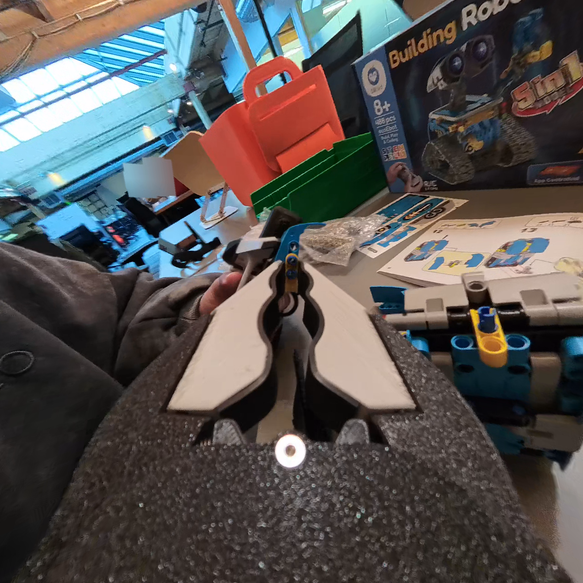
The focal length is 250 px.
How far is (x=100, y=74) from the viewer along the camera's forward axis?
466.9cm

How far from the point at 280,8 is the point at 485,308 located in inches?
279.85

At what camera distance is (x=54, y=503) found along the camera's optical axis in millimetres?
224

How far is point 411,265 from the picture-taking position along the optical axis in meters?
0.301

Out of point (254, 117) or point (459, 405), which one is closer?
point (459, 405)

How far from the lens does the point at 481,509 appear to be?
0.143 feet

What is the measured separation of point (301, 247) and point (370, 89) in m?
0.271

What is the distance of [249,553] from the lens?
0.129ft

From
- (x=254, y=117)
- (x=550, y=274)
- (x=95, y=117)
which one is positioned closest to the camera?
(x=550, y=274)

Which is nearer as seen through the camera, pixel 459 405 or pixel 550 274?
pixel 459 405

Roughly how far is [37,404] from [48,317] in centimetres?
9.5

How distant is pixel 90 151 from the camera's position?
493.4 cm

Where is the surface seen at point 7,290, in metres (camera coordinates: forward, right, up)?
(0.268, -0.299, 0.001)

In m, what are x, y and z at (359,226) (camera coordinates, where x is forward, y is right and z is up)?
(0.382, 0.104, 0.101)

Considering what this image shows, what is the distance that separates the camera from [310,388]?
7.7 cm

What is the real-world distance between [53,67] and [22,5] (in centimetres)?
145.3

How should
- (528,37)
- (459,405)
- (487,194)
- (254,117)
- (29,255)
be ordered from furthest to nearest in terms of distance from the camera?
(254,117) → (487,194) → (29,255) → (528,37) → (459,405)

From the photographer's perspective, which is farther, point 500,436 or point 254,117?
point 254,117

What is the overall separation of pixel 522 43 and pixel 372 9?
17.301 ft

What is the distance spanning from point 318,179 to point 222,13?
5738 millimetres

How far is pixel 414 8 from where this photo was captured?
1448 millimetres

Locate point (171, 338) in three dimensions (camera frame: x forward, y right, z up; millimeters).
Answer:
(314, -150, -58)

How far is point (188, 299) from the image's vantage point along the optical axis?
316 mm
